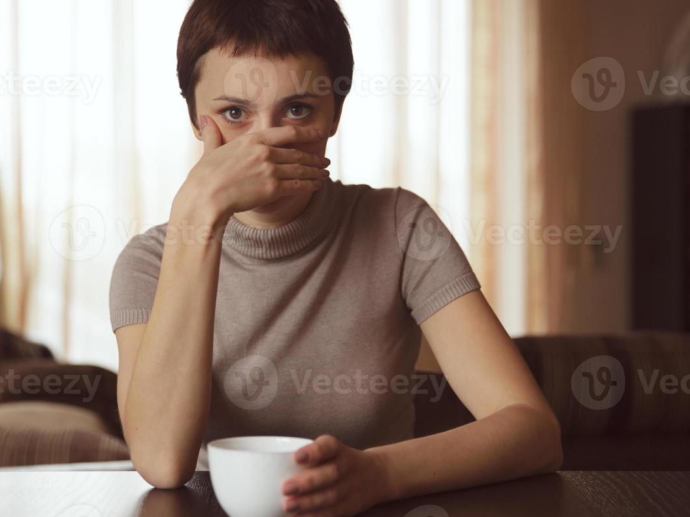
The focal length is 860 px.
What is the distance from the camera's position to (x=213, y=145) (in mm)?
1175

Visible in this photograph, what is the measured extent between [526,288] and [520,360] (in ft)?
10.8

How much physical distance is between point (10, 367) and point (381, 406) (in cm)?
165

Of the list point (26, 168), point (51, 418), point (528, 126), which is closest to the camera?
point (51, 418)

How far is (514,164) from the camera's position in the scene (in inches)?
174

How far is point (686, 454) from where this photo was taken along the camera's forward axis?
5.30ft

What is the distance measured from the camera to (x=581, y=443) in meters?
1.64

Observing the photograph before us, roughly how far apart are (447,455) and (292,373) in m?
0.36

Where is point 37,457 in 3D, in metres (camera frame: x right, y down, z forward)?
(-0.60, 0.39, 1.64)

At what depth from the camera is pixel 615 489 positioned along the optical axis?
0.94 meters

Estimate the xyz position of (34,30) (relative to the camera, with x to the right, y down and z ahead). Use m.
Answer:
(-1.38, -1.02, 3.75)

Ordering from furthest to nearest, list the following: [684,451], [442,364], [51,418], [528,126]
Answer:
[528,126] > [51,418] > [684,451] > [442,364]

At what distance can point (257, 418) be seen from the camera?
1216 millimetres

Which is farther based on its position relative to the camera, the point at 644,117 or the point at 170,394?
the point at 644,117

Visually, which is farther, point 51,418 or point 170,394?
point 51,418

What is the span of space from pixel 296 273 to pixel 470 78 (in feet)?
10.6

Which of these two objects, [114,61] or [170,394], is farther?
[114,61]

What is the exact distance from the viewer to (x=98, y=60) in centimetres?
382

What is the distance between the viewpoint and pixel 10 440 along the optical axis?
167 centimetres

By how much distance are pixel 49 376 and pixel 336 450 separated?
6.23 ft

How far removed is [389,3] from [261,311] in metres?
3.18

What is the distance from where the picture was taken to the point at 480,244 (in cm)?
434

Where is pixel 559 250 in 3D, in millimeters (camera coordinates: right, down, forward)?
(1105, -39, 4496)
